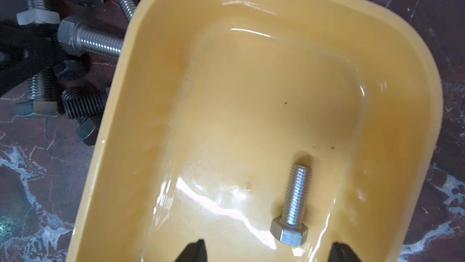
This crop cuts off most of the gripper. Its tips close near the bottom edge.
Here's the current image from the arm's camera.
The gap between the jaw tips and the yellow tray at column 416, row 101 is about 104 millimeters.
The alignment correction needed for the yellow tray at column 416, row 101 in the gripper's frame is 79 millimeters right and 31 millimeters up.
